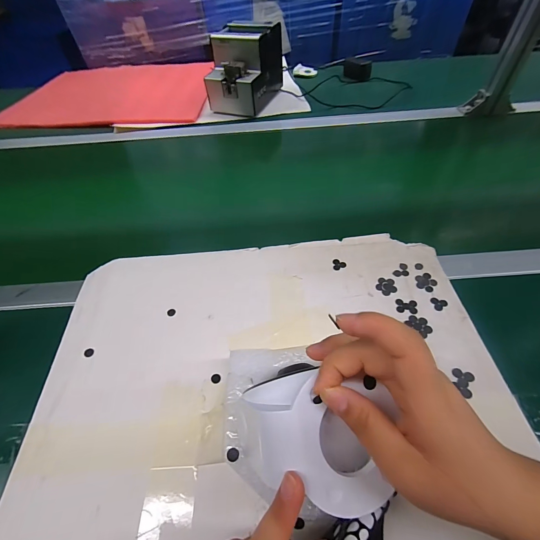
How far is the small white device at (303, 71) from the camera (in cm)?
87.7
